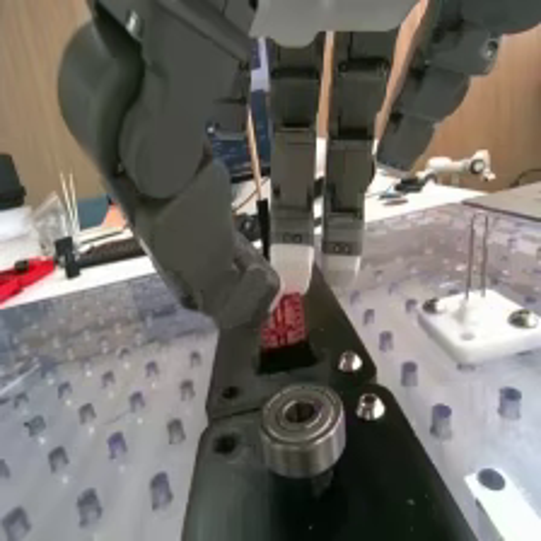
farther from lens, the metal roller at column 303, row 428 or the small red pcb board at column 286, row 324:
The small red pcb board.
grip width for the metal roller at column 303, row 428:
2.2 cm.
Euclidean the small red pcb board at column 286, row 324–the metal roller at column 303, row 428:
6.3 cm.
